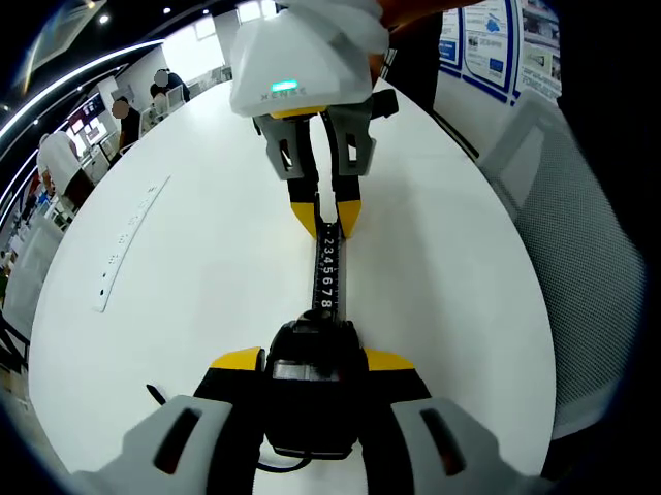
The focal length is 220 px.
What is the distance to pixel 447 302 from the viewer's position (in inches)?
6.47

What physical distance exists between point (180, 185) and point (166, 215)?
80 millimetres

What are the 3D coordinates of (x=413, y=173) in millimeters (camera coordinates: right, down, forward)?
(129, -108, 268)

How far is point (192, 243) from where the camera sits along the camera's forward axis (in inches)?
9.21

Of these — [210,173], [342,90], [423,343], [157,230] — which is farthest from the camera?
[210,173]

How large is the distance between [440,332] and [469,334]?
30 mm

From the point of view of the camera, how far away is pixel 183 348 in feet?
0.528

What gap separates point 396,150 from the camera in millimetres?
307

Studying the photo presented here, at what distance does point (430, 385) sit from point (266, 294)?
0.521 feet

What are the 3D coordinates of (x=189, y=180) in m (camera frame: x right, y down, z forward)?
(-0.234, -0.127, 0.324)

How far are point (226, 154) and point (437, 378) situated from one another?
1.498ft

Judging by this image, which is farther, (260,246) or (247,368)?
(260,246)

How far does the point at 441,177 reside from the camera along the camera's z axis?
0.261m

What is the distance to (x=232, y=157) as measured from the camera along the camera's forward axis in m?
0.347

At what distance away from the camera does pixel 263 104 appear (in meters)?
0.075

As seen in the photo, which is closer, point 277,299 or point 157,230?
point 277,299

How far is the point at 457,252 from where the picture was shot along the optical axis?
0.192m

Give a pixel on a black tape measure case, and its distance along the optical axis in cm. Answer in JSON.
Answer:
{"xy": [315, 388], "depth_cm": 7.4}
